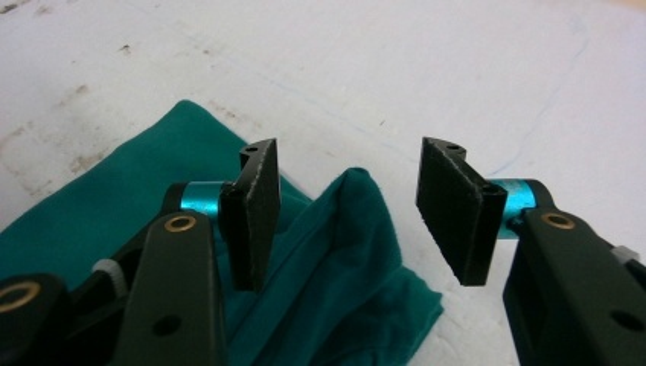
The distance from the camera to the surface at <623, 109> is 0.20 m.
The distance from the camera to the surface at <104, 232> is 0.19 m.
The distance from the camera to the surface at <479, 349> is 0.14 m.
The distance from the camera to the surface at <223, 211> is 0.08 m.
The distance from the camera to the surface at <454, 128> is 0.20 m.
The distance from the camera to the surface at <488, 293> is 0.16 m.
